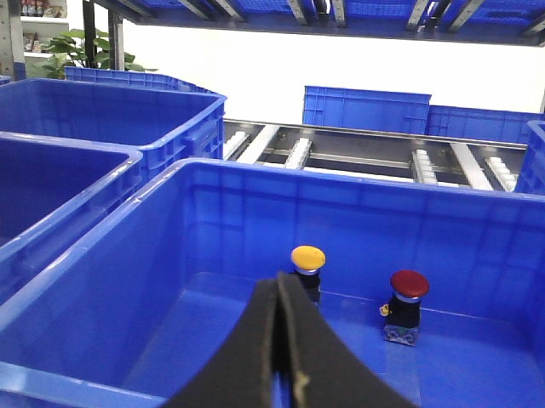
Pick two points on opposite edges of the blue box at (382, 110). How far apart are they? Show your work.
True size ≈ 35.0 cm
Edges: (305, 105), (427, 114)
Size in the image = sqrt((427 - 305)^2 + (114 - 105)^2) = 122 px
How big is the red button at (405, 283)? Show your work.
True size ≈ 3.6 cm
Edges: (391, 283), (428, 283)
Size in the image = 428 - 391 = 37 px
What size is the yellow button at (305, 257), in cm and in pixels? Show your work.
True size ≈ 3.5 cm
Edges: (291, 257), (324, 257)
Size in the image = 324 - 291 = 33 px
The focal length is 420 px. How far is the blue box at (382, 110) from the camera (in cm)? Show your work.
Depth = focal length * true size / size in the image = 420 * 35.0 / 122 = 120.5 cm
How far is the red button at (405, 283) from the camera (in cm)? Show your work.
Depth = focal length * true size / size in the image = 420 * 3.6 / 37 = 40.9 cm
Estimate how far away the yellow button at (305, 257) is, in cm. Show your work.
Depth = focal length * true size / size in the image = 420 * 3.5 / 33 = 44.5 cm
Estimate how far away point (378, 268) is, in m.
0.471
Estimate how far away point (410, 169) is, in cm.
102.0
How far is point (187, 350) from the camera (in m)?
0.421
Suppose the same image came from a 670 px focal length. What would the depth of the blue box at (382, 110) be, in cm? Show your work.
Depth = focal length * true size / size in the image = 670 * 35.0 / 122 = 192.2 cm
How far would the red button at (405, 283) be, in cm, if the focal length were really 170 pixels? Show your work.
Depth = focal length * true size / size in the image = 170 * 3.6 / 37 = 16.5 cm
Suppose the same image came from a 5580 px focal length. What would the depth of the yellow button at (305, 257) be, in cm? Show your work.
Depth = focal length * true size / size in the image = 5580 * 3.5 / 33 = 591.8 cm
